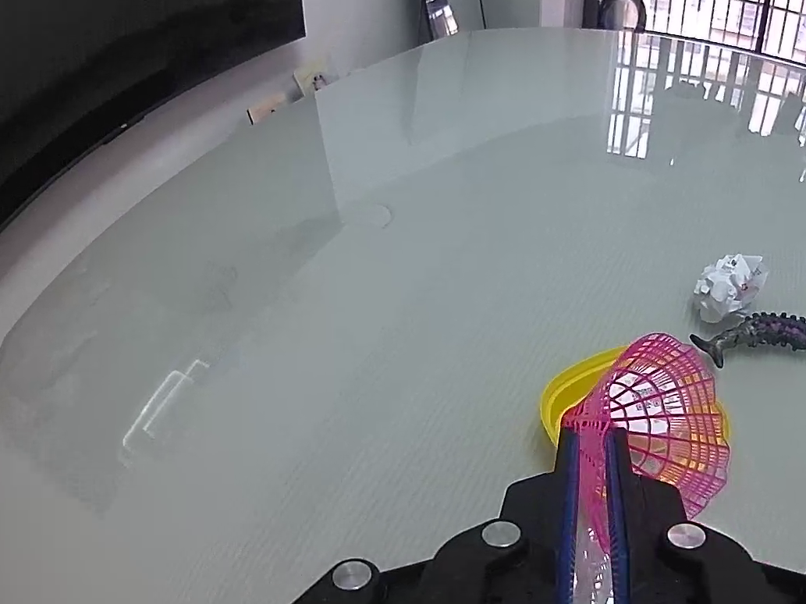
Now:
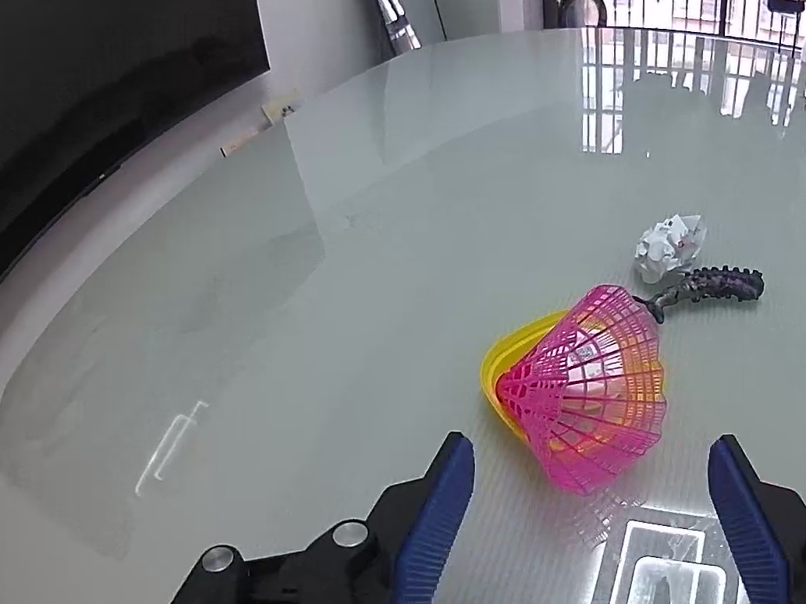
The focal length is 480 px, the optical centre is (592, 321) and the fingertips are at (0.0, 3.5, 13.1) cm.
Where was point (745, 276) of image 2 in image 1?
[802, 325]
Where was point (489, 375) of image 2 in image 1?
[550, 404]
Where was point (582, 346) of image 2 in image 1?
[642, 384]
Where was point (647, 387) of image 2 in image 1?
[709, 430]
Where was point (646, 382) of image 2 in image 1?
[707, 425]
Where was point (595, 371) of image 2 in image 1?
[657, 409]
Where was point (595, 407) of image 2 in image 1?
[660, 445]
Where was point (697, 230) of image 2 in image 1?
[758, 272]
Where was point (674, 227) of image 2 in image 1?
[738, 267]
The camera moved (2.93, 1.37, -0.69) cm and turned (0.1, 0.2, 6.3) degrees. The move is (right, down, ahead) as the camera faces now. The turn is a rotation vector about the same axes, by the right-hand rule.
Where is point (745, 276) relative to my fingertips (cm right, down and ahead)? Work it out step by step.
Match in image 1: (802, 325)
Lens distortion: too large to triangulate
Depth by eye ≈ 25.4 cm
Right of the camera ≈ 8.4 cm
Down from the camera ≈ -2.5 cm
From the fingertips = (right, down, depth) - fingertips = (8.4, -2.5, 25.4) - (0.0, 3.5, 13.1) = (8.4, -6.0, 12.3) cm
Would the fingertips close on that exact spot? no
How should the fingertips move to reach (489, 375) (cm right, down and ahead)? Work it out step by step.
Match in image 1: (550, 404)
Lens distortion: small
Corrected for the turn = (550, 404) rotated by (-0.1, -0.2, -6.3) degrees = (558, 409)
Shift in x = 558 - 489 = 69 px
Pixels from centre = 558 - 592 = -34 px
Depth = (focal length * move right - pixels from centre * move ahead) / shift = (480 * 2.93 - (-34) * (-0.69)) / 69 = (1406.4 - 23.46) / 69 = 1382.94 / 69 = 20.0 cm
Right of the camera = (x - centre x) * depth / focal length = (489 - 592) * 20.0 / 480 = -4.3 cm
Down from the camera = (y - centre y) * depth / focal length = (375 - 321) * 20.0 / 480 = 2.2 cm
From the fingertips = (right, down, depth) - fingertips = (-4.3, 2.2, 20.0) - (0.0, 3.5, 13.1) = (-4.3, -1.3, 6.9) cm
Would the fingertips close on that exact spot? no
